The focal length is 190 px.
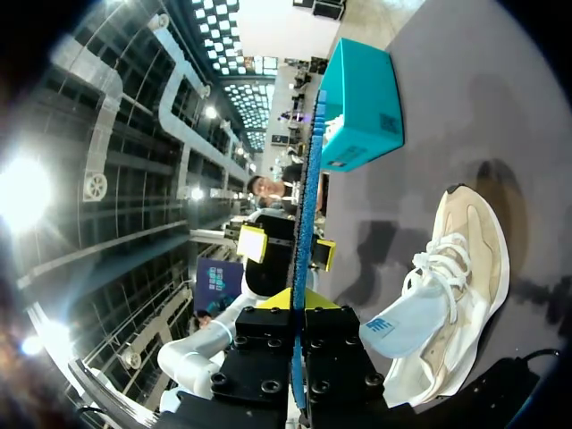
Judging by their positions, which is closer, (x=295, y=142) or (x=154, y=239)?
(x=154, y=239)

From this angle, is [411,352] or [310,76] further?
[310,76]

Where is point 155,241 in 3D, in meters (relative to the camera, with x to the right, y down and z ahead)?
(-4.724, 0.722, 4.860)

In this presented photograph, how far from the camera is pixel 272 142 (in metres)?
6.668

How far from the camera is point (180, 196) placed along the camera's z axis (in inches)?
226.94

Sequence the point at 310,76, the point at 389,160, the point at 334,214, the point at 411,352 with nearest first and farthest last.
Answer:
the point at 411,352 < the point at 389,160 < the point at 334,214 < the point at 310,76

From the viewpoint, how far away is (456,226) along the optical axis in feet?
0.481

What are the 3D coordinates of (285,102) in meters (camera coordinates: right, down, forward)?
(-0.463, -4.225, 5.815)

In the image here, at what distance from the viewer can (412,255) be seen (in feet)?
0.969

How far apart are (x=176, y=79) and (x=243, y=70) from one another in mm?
2547

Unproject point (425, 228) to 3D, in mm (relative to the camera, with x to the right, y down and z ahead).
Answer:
(216, 14, 267)

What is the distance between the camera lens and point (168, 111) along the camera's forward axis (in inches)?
154.03

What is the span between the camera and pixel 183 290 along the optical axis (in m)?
6.322

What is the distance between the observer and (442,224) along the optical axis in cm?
16.6

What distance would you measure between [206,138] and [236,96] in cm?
213.3

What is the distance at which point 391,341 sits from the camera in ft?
0.356

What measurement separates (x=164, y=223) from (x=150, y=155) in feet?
7.835

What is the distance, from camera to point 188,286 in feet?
22.064

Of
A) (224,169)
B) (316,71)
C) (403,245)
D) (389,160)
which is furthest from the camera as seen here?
(224,169)

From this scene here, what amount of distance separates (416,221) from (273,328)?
317mm

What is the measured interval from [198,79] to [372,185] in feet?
24.444

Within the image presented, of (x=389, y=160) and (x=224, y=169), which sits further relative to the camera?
(x=224, y=169)

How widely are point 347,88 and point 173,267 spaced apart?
772.6cm
